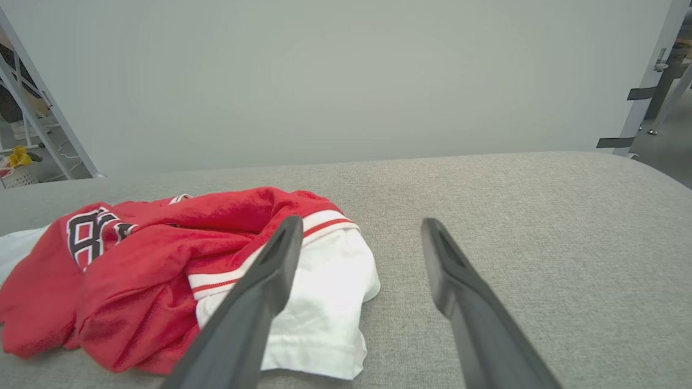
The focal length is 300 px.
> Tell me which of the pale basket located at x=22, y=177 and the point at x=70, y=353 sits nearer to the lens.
the point at x=70, y=353
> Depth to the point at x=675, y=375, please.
around 14.8 cm
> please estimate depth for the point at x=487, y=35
around 47.3 cm
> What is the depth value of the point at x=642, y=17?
around 42.7 cm
